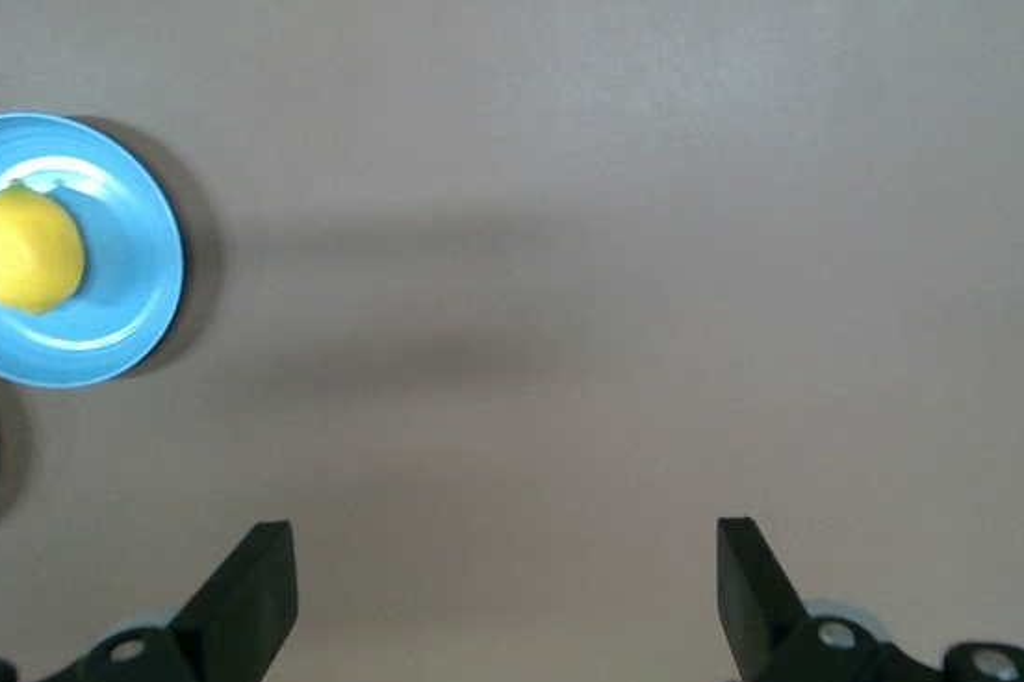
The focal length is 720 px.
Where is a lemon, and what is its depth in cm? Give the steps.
Pixel: (26, 251)
Opposite edges: (0, 302), (51, 201)
Size in pixels = √((51 - 0)² + (302 - 201)²) = 113 px
Real size ≈ 7.6 cm
Depth = focal length × real size / size in pixels = 720 × 7.6 / 113 = 48.4 cm
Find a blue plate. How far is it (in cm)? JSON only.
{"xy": [134, 282], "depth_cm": 53.1}
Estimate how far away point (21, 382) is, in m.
0.53
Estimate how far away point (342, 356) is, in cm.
54.6
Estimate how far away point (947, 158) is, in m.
0.51
